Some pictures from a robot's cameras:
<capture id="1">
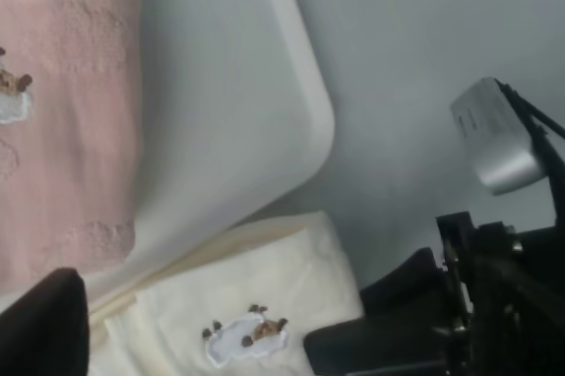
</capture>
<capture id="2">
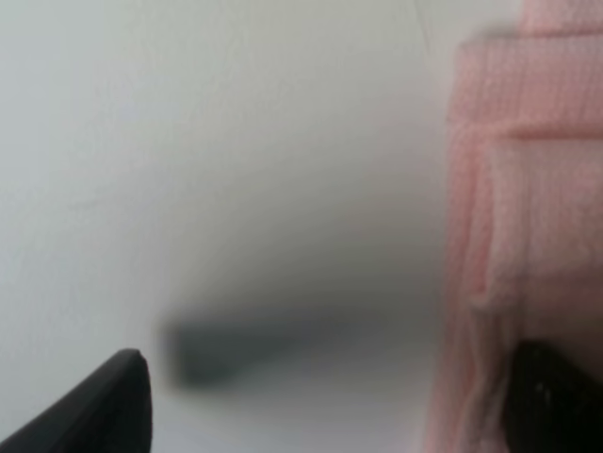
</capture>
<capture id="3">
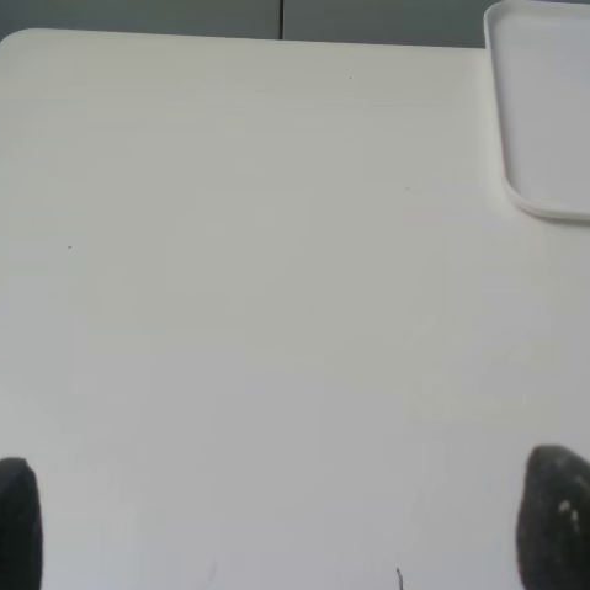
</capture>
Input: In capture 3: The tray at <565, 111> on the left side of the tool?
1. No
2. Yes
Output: 1
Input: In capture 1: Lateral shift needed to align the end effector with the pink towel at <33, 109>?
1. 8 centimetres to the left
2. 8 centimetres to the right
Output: 1
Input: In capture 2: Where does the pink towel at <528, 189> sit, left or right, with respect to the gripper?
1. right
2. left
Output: 1
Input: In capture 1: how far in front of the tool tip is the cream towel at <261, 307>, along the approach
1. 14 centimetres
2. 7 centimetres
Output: 1
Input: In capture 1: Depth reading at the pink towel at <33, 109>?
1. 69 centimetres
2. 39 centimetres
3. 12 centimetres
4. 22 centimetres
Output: 4
